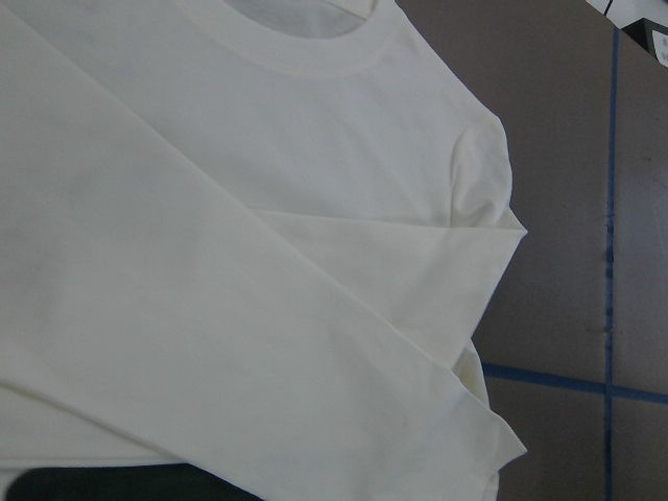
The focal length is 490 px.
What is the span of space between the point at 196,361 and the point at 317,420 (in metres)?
0.087

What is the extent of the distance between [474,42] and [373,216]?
0.692ft

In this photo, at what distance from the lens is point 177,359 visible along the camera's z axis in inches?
10.69

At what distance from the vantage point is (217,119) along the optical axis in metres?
0.305

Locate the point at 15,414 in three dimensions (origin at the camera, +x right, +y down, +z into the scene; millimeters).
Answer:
(-152, 77, 230)

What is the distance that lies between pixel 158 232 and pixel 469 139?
0.905 ft

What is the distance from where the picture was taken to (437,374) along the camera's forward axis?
0.362m

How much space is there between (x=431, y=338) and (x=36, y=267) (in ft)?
0.857

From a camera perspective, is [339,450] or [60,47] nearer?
[60,47]

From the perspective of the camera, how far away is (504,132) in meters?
0.448

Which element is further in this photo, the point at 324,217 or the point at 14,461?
the point at 324,217

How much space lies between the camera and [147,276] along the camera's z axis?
27.0 cm

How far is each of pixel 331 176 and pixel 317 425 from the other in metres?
0.167

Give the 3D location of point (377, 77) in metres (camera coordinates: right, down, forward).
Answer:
(0.033, -0.136, 0.377)

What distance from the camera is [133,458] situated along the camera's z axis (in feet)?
0.830

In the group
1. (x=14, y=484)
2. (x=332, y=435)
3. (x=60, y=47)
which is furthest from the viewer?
(x=332, y=435)

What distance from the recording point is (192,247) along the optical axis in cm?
28.5

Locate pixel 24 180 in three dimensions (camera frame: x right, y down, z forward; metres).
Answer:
(-0.157, -0.037, 0.246)

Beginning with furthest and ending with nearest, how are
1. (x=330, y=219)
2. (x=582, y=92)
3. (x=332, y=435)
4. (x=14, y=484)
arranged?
(x=582, y=92) > (x=330, y=219) > (x=332, y=435) > (x=14, y=484)

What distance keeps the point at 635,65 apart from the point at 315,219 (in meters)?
0.508

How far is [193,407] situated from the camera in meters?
0.272

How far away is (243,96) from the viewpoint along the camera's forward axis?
0.316 meters

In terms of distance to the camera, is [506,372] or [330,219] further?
[506,372]
